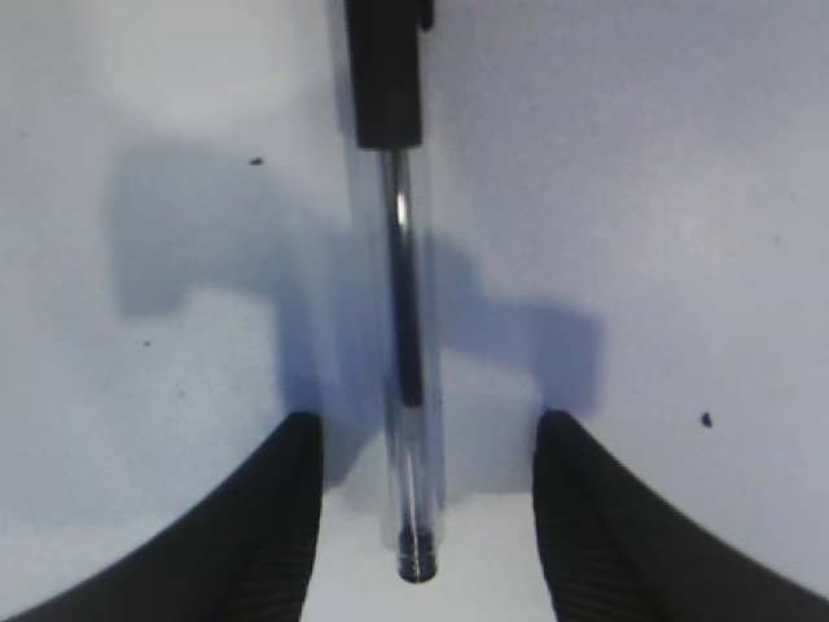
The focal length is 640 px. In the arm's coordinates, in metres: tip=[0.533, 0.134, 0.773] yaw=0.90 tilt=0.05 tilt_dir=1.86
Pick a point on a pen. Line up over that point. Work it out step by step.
Pen: at (384, 26)
Where the gripper would land: (427, 458)
Offset right in the picture ≈ -0.007 m
Offset up in the picture ≈ 0.075 m
Picture right, in the arm's axes = (cos(yaw), sin(yaw)) = (cos(0.90), sin(0.90)) = (0.622, 0.783)
Picture up, in the arm's axes = (-sin(yaw), cos(yaw)) = (-0.783, 0.622)
Move = offset right · picture right + offset up · picture up = -0.007 · (0.622, 0.783) + 0.075 · (-0.783, 0.622) = (-0.063, 0.041) m
New position = tip + move = (0.533, 0.134) + (-0.063, 0.041) = (0.470, 0.175) m
Length of the move = √((-0.063)² + 0.041²) = 0.075 m
Already lined up (within 0.02 m)? 0.075 ≥ 0.02, so no
